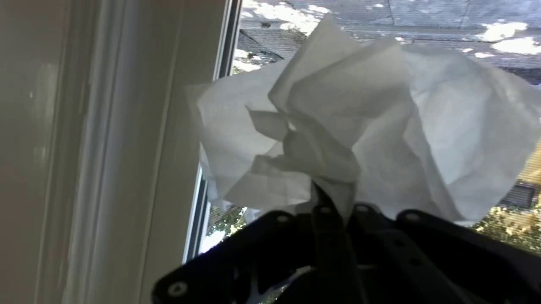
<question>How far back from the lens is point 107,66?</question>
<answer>0.219 meters</answer>
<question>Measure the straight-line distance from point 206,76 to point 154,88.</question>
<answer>0.043 meters</answer>
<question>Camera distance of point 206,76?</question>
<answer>0.228 meters</answer>
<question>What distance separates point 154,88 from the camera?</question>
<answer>0.238 meters</answer>
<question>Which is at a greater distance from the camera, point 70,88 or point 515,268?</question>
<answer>Point 70,88</answer>
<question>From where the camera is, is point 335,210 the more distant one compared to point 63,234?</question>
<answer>No</answer>
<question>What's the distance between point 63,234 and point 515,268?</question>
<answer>0.265 meters</answer>
